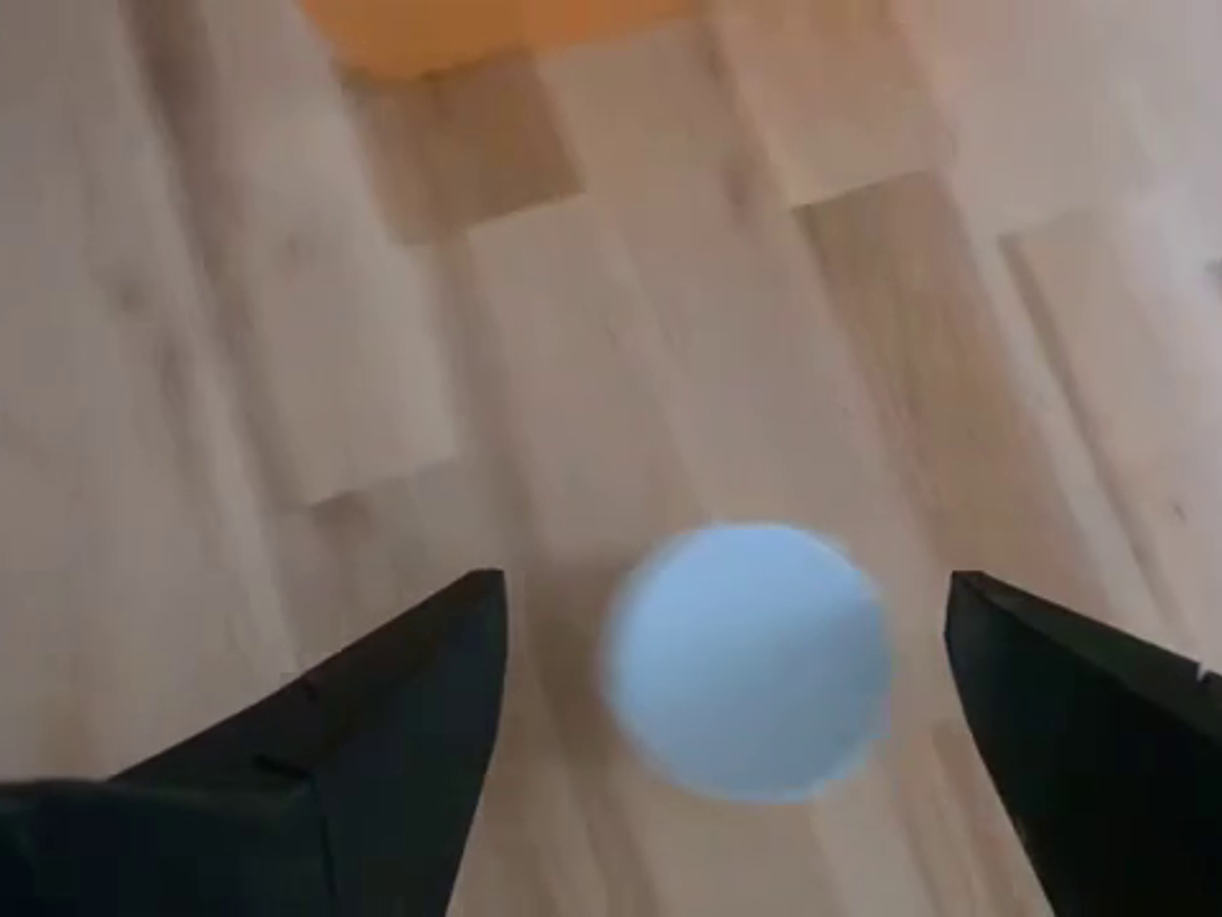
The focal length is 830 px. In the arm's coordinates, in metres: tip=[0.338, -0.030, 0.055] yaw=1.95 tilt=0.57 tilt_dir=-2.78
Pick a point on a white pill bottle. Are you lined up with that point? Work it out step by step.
White pill bottle: at (749, 658)
Where the gripper would land: (736, 601)
Offset right in the picture ≈ 0.001 m
Offset up in the picture ≈ -0.007 m
Picture right, in the arm's axes = (cos(yaw), sin(yaw)) = (cos(1.95), sin(1.95)) = (-0.370, 0.929)
Picture up, in the arm's axes = (-sin(yaw), cos(yaw)) = (-0.929, -0.370)
Move = offset right × picture right + offset up × picture up = 0.001 × (-0.370, 0.929) + (-0.007) × (-0.929, -0.370) = (0.006, 0.004) m
New position = tip + move = (0.338, -0.030) + (0.006, 0.004) = (0.344, -0.026) m
Length of the move = √(0.006² + 0.004²) = 0.007 m
Lined up (within 0.02 m)? 0.007 < 0.02, so yes
